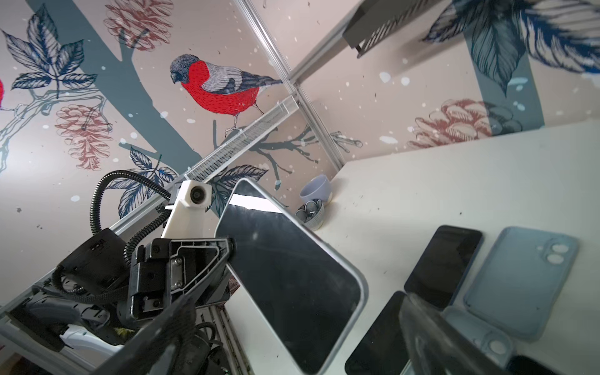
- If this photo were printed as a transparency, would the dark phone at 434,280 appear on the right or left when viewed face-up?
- Right.
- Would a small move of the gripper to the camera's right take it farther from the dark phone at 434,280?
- No.
